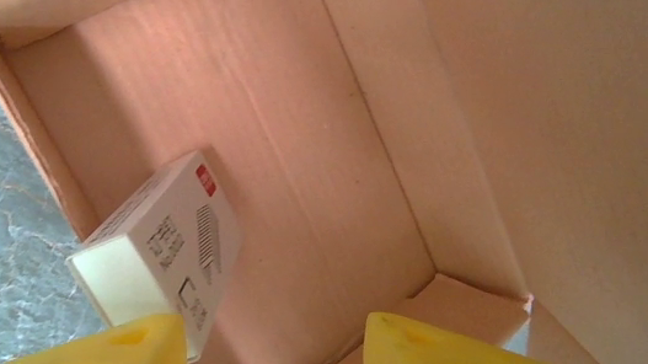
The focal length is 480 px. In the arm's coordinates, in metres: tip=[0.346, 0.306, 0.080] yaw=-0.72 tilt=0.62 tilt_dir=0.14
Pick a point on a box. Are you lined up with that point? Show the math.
Box: pixel (407, 52)
Spot straight below the gripper: (225, 293)
Error right in the picture ≈ 0.057 m
Error up in the picture ≈ 0.065 m
Picture right, in the arm's axes = (cos(yaw), sin(yaw)) = (cos(-0.72), sin(-0.72)) = (0.752, -0.659)
Picture up, in the arm's axes = (-sin(yaw), cos(yaw)) = (0.659, 0.752)
Move = error right · picture right + error up · picture up = 0.057 · (0.752, -0.659) + 0.065 · (0.659, 0.752) = (0.086, 0.011) m
Goal = tip + move = (0.346, 0.306) + (0.086, 0.011) = (0.432, 0.317) m
Distance to move = √(0.086² + 0.011²) = 0.087 m
Lined up (within 0.02 m)? 0.087 ≥ 0.02, so no
